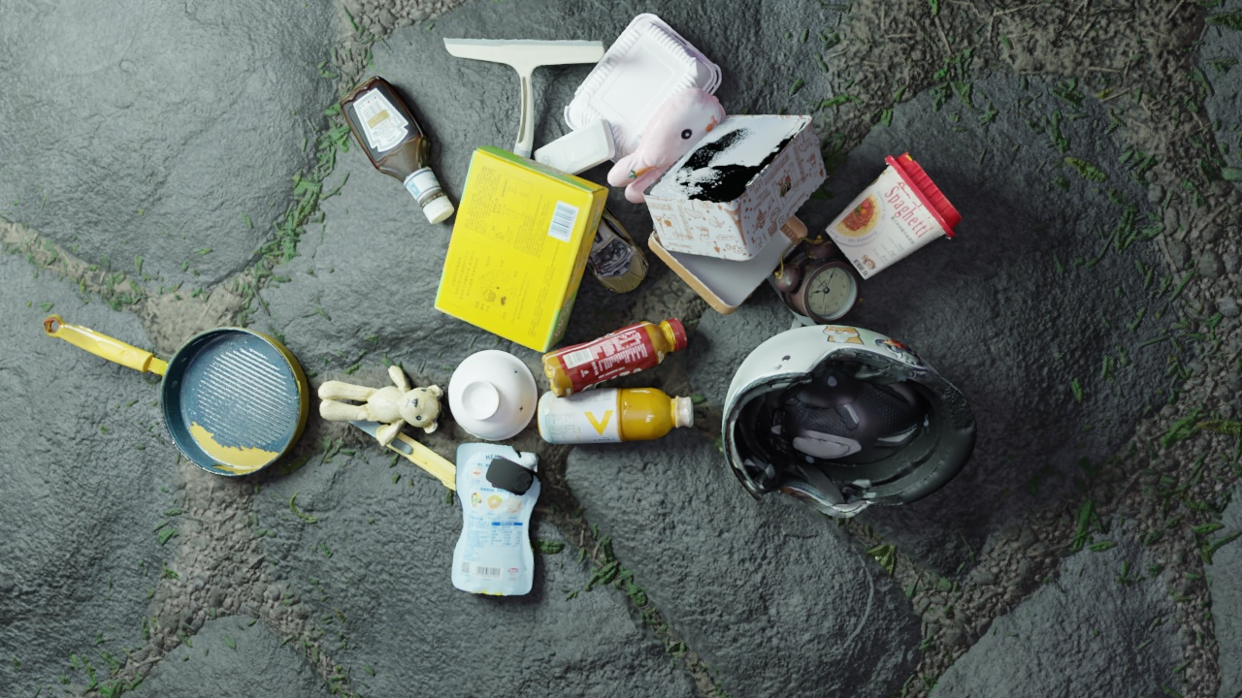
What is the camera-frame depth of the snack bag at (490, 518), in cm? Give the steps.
Edges: (500, 444), (493, 596)
True size across the view ≈ 19.5 cm
Size in the image = √((500 - 493)² + (596 - 444)²) = 152 px
Focal length ≈ 890 px
Depth = focal length · true size / size in the image = 890 · 19.5 / 152 = 114.2 cm
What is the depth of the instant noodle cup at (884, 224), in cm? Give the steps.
Edges: (846, 258), (936, 185)
True size across the view ≈ 13.5 cm
Size in the image = √((936 - 846)² + (258 - 185)²) = 116 px
Depth = focal length · true size / size in the image = 890 · 13.5 / 116 = 103.6 cm
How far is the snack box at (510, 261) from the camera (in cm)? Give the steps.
Edges: (542, 164), (490, 332)
True size across the view ≈ 21.4 cm
Size in the image = √((542 - 490)² + (332 - 164)²) = 176 px
Depth = focal length · true size / size in the image = 890 · 21.4 / 176 = 108.2 cm
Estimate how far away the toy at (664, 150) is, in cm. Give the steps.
Edges: (708, 93), (616, 187)
True size across the view ≈ 15.7 cm
Size in the image = √((708 - 616)² + (187 - 93)²) = 132 px
Depth = focal length · true size / size in the image = 890 · 15.7 / 132 = 105.9 cm
